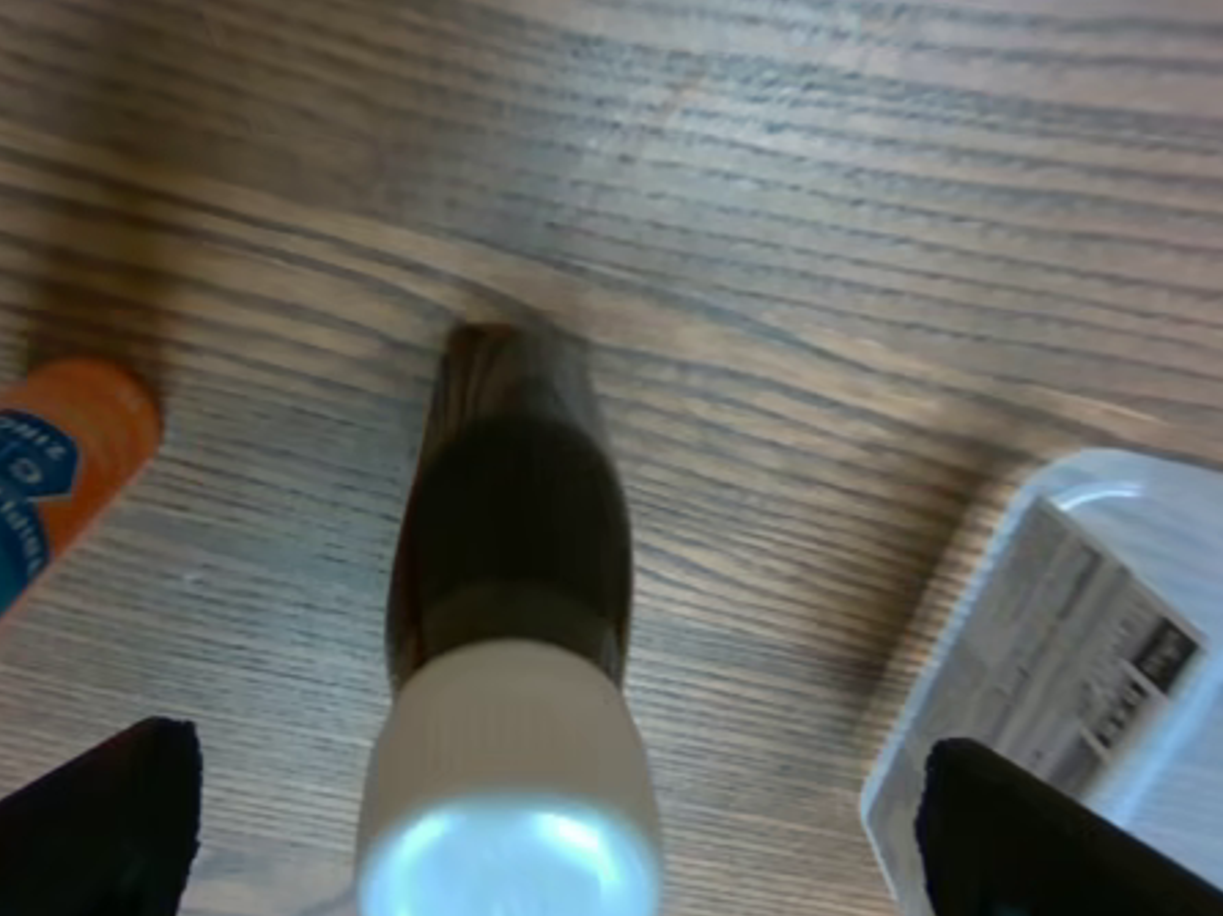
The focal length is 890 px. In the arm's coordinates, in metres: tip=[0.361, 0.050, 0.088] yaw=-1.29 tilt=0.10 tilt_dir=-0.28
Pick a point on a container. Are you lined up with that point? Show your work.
Container: pixel (1185, 648)
Where the gripper would land: (547, 770)
Offset right in the image ≈ 0.098 m
Offset up in the image ≈ -0.008 m (measured in the arm's xy plane; from this camera angle, the point appears above the landing spot)
Image right, in the arm's axes = (cos(yaw), sin(yaw)) = (cos(-1.29), sin(-1.29)) = (0.277, -0.961)
Image up, in the arm's axes = (-sin(yaw), cos(yaw)) = (0.961, 0.277)
Move = offset right × image right + offset up × image up = 0.098 × (0.277, -0.961) + (-0.008) × (0.961, 0.277) = (0.019, -0.096) m
New position = tip + move = (0.361, 0.050) + (0.019, -0.096) = (0.380, -0.046) m
Length of the move = √(0.019² + (-0.096)²) = 0.098 m
Lined up (within 0.02 m)? 0.098 ≥ 0.02, so no
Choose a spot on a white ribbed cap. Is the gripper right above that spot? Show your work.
White ribbed cap: pixel (508, 821)
Where the gripper would land: (547, 770)
Offset right in the image ≈ -0.004 m
Offset up in the image ≈ 0.009 m (measured in the arm's xy plane; from this camera angle, the point appears below the landing spot)
Image right, in the arm's axes = (cos(yaw), sin(yaw)) = (cos(-1.29), sin(-1.29)) = (0.277, -0.961)
Image up, in the arm's axes = (-sin(yaw), cos(yaw)) = (0.961, 0.277)
Move = offset right × image right + offset up × image up = -0.004 × (0.277, -0.961) + 0.009 × (0.961, 0.277) = (0.008, 0.006) m
New position = tip + move = (0.361, 0.050) + (0.008, 0.006) = (0.369, 0.056) m
Length of the move = √(0.008² + 0.006²) = 0.010 m
Lined up (within 0.02 m)? 0.010 < 0.02, so yes
